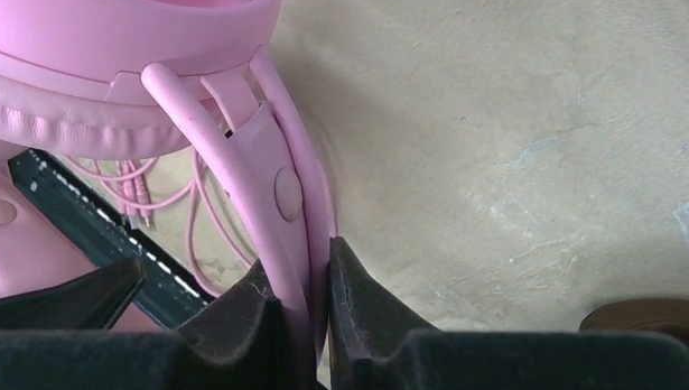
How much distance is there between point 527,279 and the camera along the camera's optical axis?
0.27 metres

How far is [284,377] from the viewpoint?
9.8 centimetres

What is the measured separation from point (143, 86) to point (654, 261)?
24.3 centimetres

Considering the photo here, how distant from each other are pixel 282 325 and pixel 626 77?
19.4 centimetres

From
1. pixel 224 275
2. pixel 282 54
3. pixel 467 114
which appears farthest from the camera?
pixel 224 275

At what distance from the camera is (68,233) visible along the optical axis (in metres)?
0.42

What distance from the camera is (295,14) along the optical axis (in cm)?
26.6

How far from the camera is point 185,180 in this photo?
346mm

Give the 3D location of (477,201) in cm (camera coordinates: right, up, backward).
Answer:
(7.0, -0.3, -26.3)

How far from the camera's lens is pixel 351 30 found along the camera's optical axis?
0.841 ft

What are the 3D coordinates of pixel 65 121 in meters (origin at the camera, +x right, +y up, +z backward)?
(-0.055, 0.014, -0.091)

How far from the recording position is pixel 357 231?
302 millimetres

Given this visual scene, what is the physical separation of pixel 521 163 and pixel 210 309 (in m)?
0.20

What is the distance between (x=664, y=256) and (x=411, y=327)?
208mm

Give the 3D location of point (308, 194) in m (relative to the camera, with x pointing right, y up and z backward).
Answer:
(-0.009, 0.000, -0.113)

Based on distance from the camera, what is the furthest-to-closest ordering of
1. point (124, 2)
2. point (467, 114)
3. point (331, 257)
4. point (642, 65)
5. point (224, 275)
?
1. point (224, 275)
2. point (467, 114)
3. point (642, 65)
4. point (331, 257)
5. point (124, 2)

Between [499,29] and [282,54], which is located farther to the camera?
[282,54]

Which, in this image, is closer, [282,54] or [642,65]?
[642,65]

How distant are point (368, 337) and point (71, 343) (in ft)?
0.16

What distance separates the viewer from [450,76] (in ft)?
0.80

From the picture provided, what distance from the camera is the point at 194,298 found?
0.38 metres

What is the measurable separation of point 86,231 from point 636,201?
1.322 feet

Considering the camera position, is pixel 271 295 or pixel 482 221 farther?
pixel 482 221
